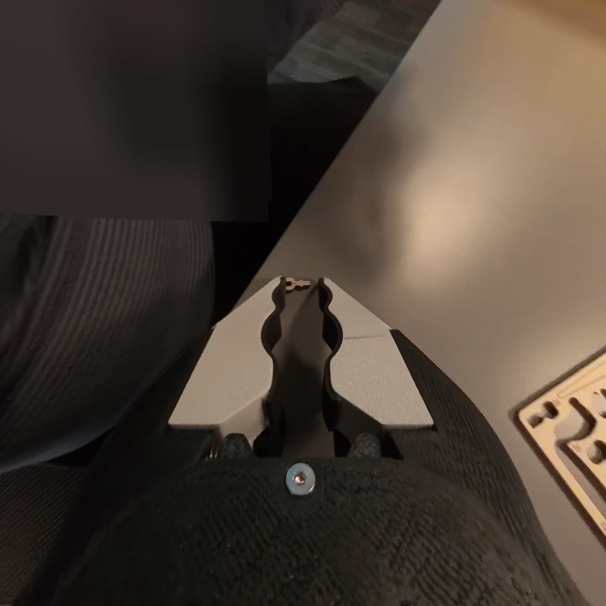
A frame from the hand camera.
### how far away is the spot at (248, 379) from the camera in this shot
76 millimeters

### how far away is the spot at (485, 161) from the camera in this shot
184 millimeters

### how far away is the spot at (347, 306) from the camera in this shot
108 millimeters

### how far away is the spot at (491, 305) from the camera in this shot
153 millimeters

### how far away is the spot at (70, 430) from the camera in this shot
158 millimeters

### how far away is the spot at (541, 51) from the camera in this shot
218 millimeters

